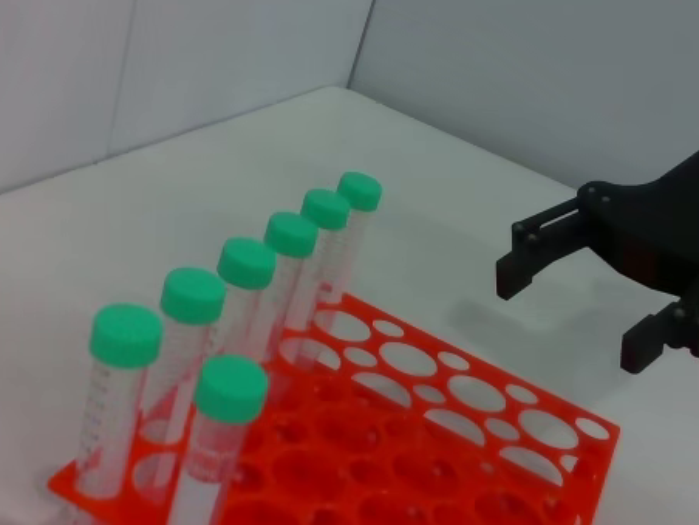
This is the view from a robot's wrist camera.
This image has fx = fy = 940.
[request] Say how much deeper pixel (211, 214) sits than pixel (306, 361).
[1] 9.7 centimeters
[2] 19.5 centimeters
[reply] [2]
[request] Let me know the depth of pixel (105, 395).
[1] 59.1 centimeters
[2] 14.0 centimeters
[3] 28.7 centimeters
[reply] [3]
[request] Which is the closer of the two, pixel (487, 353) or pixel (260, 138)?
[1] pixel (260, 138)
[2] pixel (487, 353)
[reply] [2]
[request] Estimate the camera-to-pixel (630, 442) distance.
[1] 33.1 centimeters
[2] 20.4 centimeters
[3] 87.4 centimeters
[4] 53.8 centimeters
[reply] [4]
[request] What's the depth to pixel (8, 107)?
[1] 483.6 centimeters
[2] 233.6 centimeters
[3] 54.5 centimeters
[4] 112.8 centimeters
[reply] [3]
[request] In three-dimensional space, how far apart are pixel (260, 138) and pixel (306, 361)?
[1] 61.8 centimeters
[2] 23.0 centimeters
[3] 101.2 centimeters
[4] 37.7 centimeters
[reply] [4]
